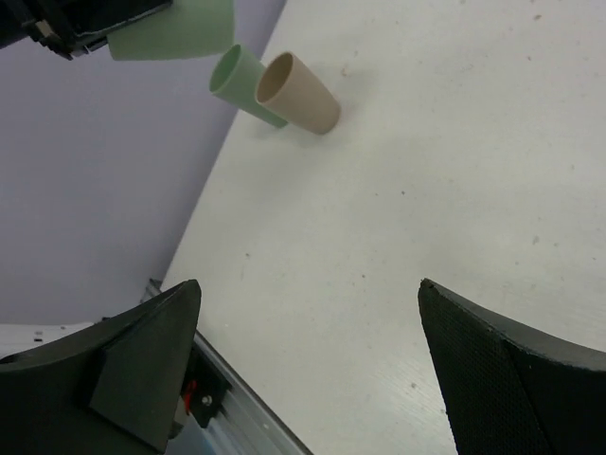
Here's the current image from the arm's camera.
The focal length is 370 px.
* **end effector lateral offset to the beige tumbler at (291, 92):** Left 0.024 m
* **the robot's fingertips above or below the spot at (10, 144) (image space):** Below
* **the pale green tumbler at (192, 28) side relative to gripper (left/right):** Left
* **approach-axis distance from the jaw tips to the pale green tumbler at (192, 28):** 0.264 m
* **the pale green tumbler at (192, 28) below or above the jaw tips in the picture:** Above
